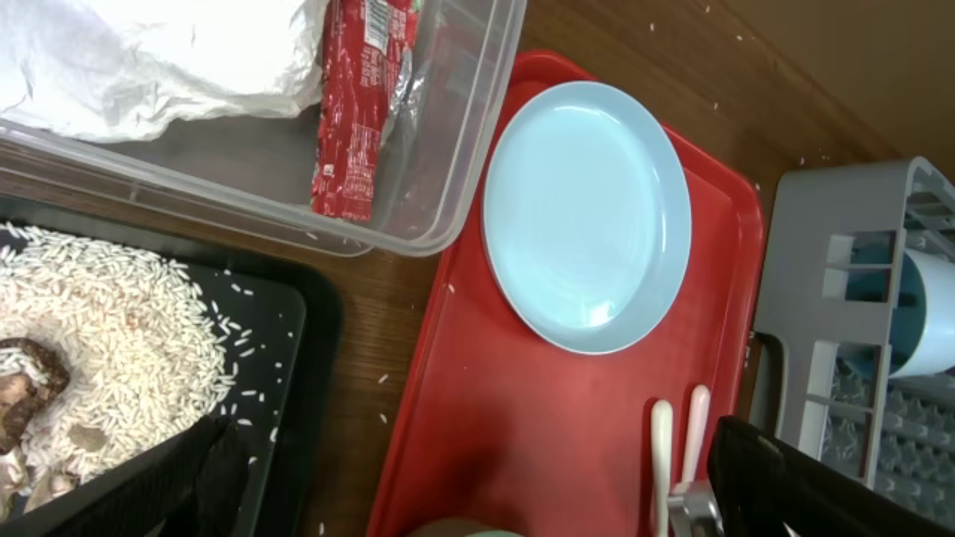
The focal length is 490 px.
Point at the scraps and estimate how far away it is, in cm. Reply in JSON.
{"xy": [106, 358], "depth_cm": 21.1}
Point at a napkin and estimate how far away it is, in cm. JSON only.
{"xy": [135, 60], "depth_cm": 19.6}
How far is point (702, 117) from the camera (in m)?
0.418
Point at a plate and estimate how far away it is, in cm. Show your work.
Pixel: (591, 217)
Opposite edges: (587, 84), (587, 354)
Span in pixels = 354 - 84 = 270 px
Physical span ≈ 18.4 cm
Depth = focal length * physical span / span in pixels = 490 * 18.4 / 270 = 33.4 cm
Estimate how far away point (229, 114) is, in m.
0.215
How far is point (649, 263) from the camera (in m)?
0.372
